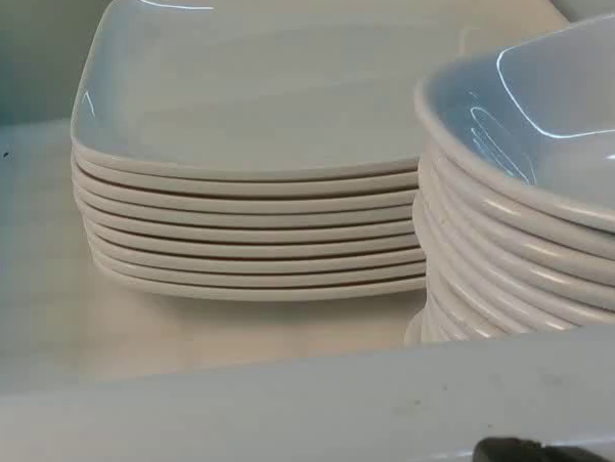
Who is nearer to the camera, pixel (231, 183) or pixel (566, 340)? Answer: pixel (566, 340)
Pixel (112, 392) is less than 0.064 m from camera, true? (Y/N) Answer: N
So how far away from us is pixel (34, 361) in this picture, in m? Answer: approximately 0.379 m
Tell me if pixel (276, 165) is beyond 0.69 m from the camera. (Y/N) Answer: N
I need the actual distance from pixel (276, 165) to pixel (231, 183), not the on-screen one. (Unit: m) Answer: approximately 0.020 m
Is pixel (487, 69) less than 0.1 m out from the lens? (Y/N) Answer: N
